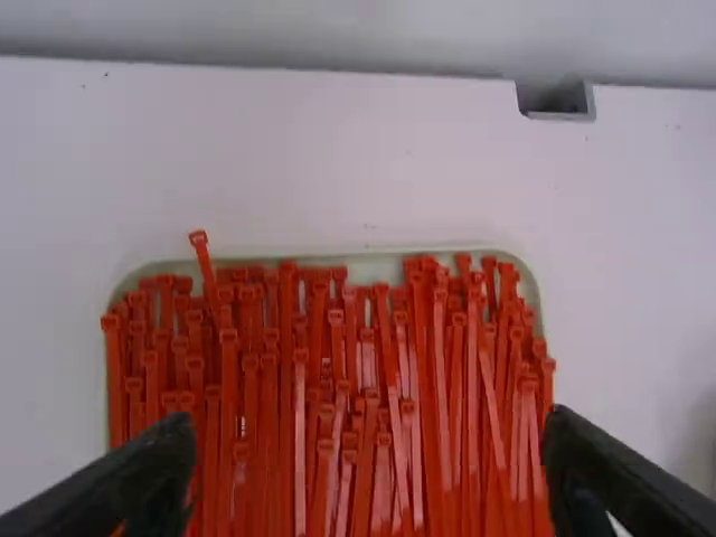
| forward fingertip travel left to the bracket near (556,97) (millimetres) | 311 |
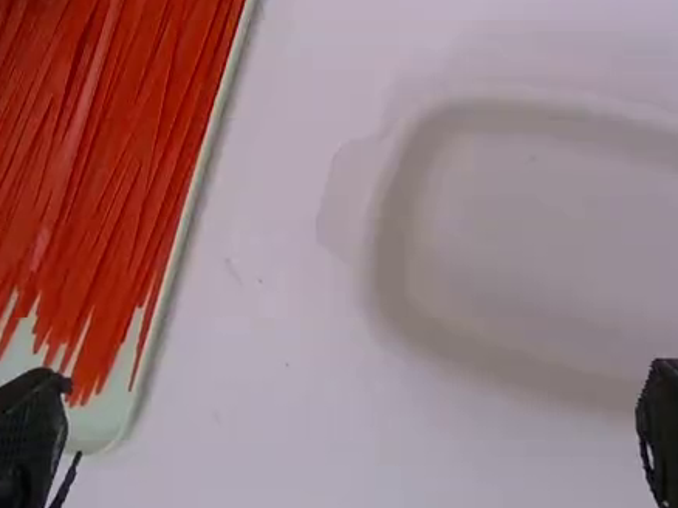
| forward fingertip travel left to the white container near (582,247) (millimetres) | 193 |
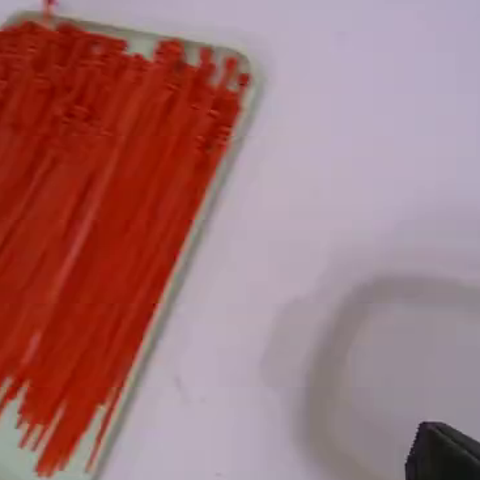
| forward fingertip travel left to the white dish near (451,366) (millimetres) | 177 |
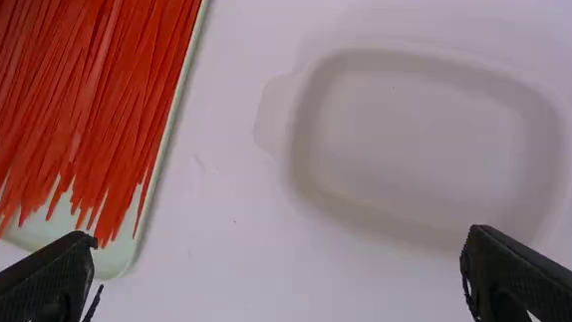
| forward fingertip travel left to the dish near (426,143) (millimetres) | 197 |
